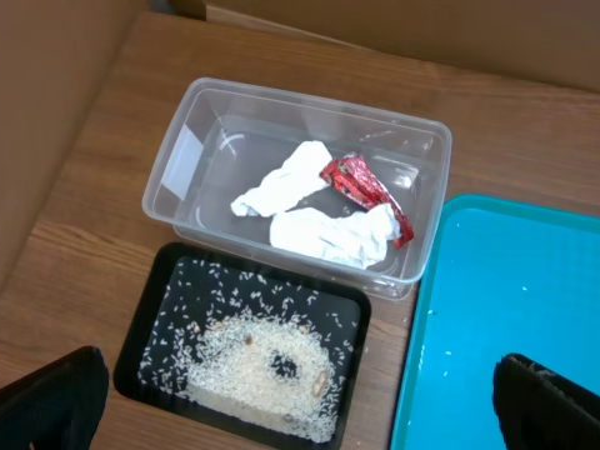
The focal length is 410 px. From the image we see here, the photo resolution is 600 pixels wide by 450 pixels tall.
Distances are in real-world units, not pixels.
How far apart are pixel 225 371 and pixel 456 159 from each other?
403 mm

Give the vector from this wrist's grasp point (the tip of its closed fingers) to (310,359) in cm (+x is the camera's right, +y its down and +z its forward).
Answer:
(1.3, 12.6, 38.7)

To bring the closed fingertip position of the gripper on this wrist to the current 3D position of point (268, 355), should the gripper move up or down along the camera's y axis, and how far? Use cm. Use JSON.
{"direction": "down", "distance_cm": 12.3}

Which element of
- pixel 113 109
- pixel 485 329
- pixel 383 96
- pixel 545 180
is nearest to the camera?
pixel 485 329

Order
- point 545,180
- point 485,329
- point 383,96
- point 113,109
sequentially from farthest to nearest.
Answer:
1. point 113,109
2. point 383,96
3. point 545,180
4. point 485,329

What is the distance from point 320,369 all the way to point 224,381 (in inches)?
4.56

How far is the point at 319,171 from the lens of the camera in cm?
52.4

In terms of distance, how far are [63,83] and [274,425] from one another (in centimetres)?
53.5

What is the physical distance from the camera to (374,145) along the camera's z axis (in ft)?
1.743

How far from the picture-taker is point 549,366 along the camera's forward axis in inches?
17.86

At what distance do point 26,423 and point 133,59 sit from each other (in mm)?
688

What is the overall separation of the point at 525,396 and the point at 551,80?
0.611m

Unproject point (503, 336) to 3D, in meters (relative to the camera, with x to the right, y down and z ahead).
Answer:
(0.236, 0.130, 0.468)

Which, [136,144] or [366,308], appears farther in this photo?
[136,144]

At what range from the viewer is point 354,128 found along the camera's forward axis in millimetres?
503

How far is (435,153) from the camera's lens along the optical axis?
0.465 meters

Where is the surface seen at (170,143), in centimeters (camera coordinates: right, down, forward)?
(-15.2, -9.6, 47.8)

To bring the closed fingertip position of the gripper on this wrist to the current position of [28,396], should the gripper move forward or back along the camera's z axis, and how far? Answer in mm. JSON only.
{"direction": "back", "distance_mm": 26}

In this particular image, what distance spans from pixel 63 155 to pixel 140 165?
0.123m

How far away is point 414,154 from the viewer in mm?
517

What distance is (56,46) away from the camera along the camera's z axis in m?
0.544

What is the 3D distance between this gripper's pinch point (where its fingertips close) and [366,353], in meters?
0.411

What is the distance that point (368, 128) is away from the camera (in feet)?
1.618

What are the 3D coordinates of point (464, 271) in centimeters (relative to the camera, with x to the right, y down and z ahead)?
(20.1, 5.7, 49.3)

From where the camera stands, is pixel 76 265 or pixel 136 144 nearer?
pixel 76 265

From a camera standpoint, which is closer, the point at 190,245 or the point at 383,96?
the point at 190,245

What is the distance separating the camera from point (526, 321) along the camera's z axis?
1.541 feet
